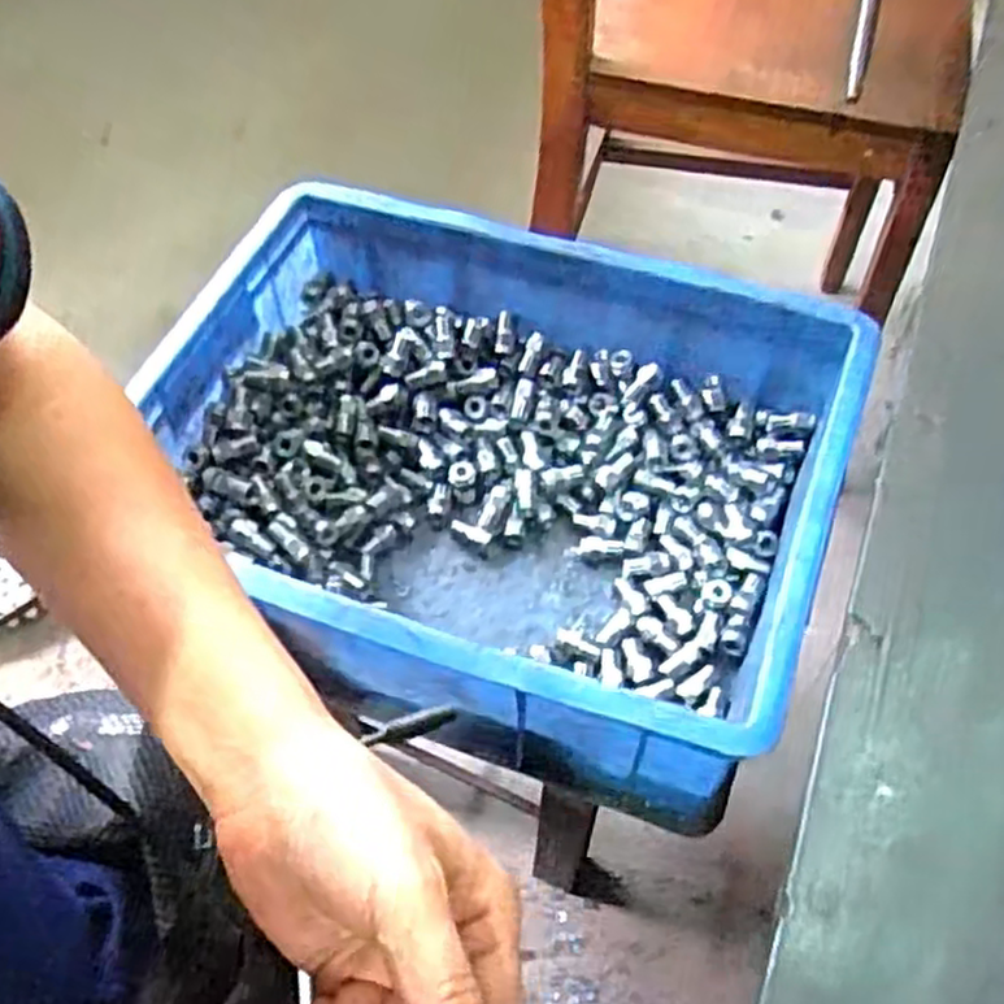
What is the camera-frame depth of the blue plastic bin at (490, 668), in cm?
59.1
